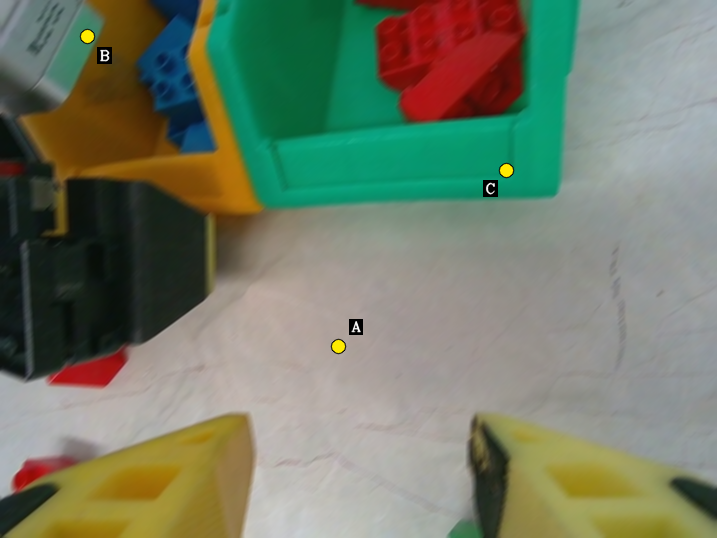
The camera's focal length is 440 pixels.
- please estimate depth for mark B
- 160 mm
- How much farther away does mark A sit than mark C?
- 44 mm
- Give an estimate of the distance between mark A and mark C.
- 100 mm
